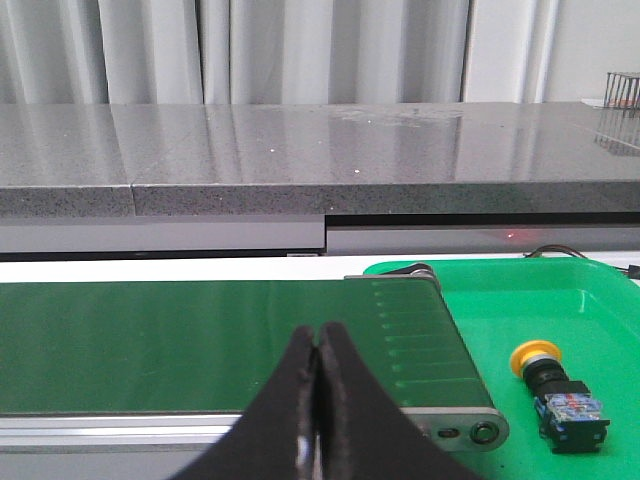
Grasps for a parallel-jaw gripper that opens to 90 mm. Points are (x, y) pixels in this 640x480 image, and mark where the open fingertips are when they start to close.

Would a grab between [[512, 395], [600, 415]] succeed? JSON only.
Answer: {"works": true}

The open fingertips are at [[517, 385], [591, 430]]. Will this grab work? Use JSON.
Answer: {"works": false, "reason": "too_narrow"}

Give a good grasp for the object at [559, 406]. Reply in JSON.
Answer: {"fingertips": [[504, 366], [568, 456]]}

